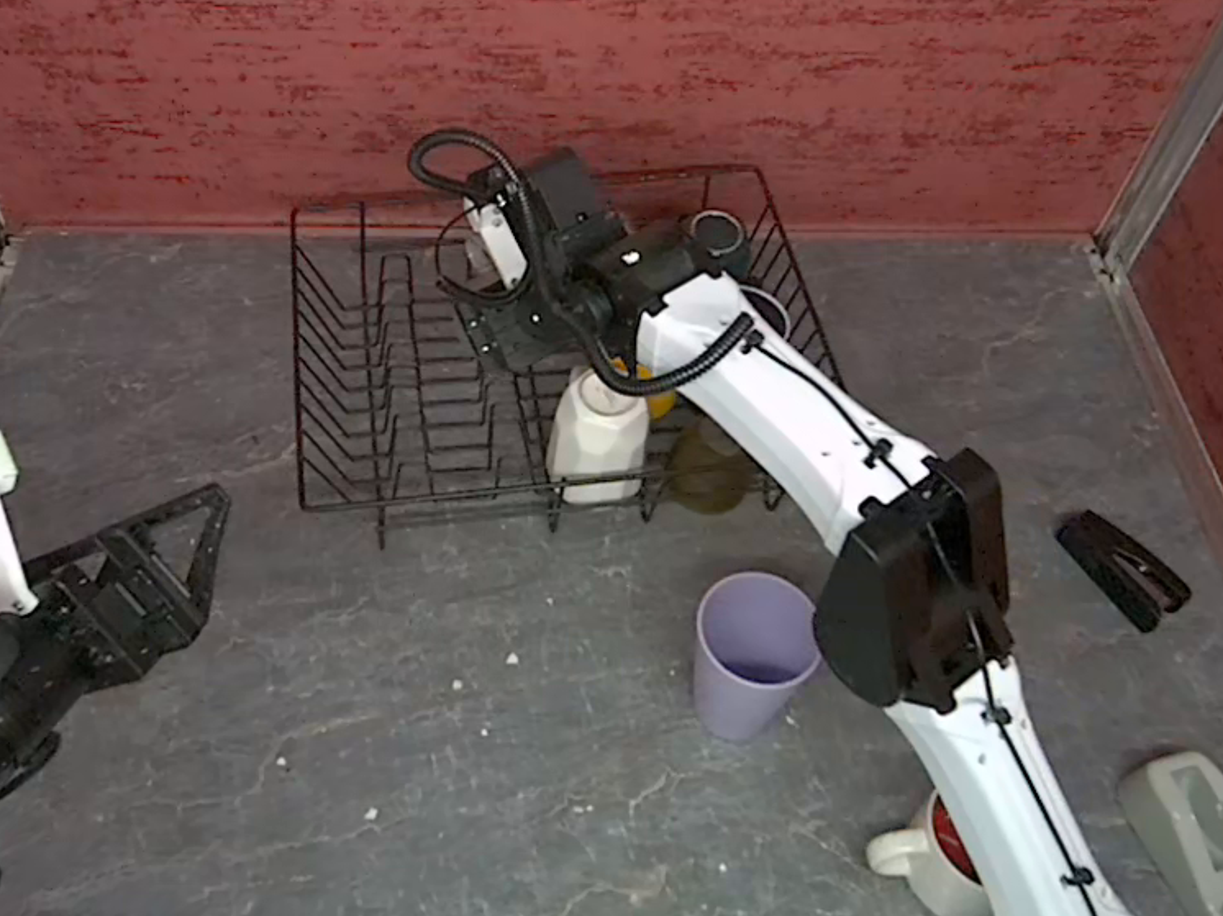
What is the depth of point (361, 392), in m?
1.079
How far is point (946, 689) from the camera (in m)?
0.630
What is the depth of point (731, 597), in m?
0.835
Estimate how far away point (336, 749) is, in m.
0.895
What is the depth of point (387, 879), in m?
0.837
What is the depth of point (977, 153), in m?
1.199
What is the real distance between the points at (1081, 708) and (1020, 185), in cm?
54.9
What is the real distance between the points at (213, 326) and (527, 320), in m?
0.409
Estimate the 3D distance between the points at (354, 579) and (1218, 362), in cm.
82.8
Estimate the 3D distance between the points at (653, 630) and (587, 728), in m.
0.098
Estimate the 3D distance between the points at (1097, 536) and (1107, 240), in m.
0.408
